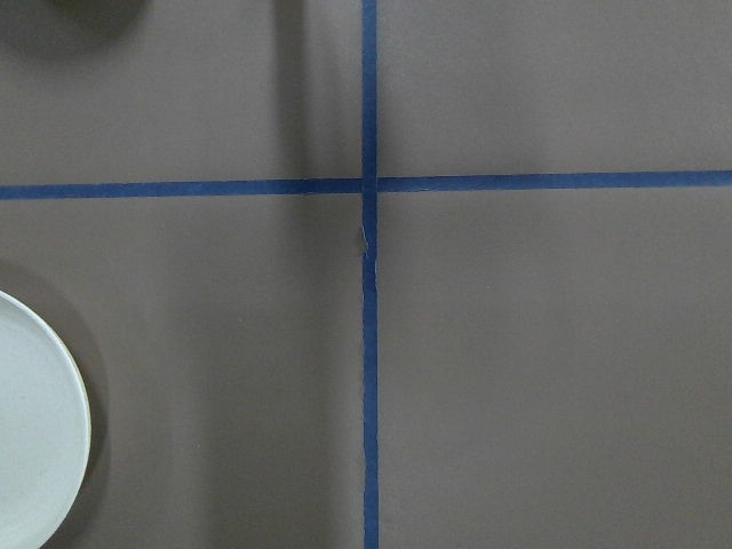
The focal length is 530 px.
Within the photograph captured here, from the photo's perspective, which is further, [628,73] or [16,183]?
[16,183]

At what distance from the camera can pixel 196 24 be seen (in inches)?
14.46

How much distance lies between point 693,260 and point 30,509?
1.586 ft

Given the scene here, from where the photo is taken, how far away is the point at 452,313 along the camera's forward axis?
1.167ft

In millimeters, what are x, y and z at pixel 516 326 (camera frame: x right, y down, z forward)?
(99, 36, 353)

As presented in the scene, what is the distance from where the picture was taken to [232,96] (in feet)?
1.199

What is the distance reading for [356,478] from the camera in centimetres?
35.9

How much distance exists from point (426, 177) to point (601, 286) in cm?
13.7

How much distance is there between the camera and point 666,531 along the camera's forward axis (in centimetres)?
34.7

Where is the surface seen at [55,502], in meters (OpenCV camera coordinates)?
(-0.216, 0.159, 0.364)

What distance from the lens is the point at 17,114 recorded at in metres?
0.374

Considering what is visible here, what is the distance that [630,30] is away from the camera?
35.0 centimetres

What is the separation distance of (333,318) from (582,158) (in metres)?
0.198

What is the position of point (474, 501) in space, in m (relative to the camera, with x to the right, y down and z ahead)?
(0.071, 0.153, 0.354)

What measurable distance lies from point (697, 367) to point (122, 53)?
445mm

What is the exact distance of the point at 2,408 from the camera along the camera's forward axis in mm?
372

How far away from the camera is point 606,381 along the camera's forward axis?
350 millimetres

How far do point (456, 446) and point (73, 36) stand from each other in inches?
15.38

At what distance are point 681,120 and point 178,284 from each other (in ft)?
1.164
